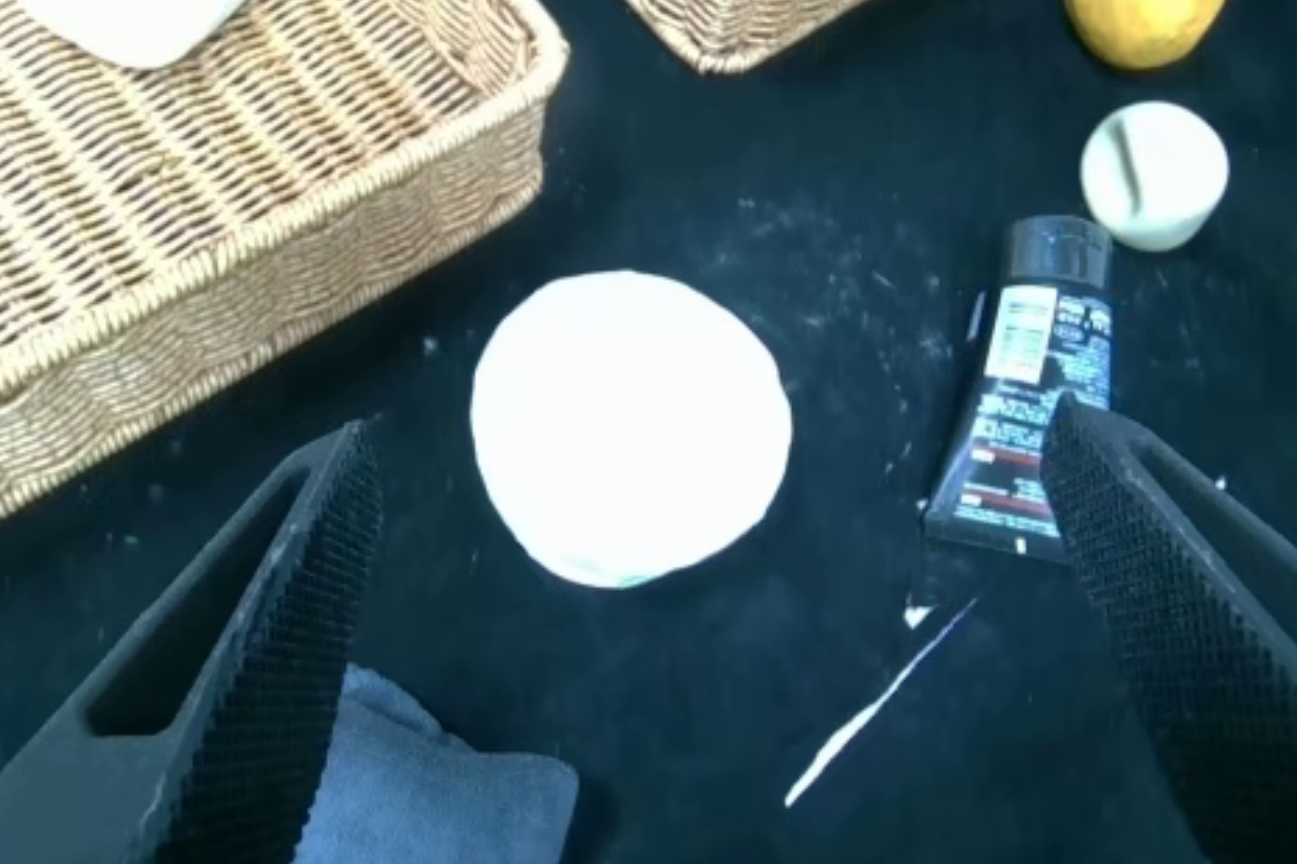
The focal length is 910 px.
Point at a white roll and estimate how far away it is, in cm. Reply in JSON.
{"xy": [633, 409], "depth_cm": 29.1}
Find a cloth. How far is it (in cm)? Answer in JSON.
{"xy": [434, 840], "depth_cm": 23.0}
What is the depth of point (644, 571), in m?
0.282
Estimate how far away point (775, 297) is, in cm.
36.1
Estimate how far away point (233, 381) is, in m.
0.307
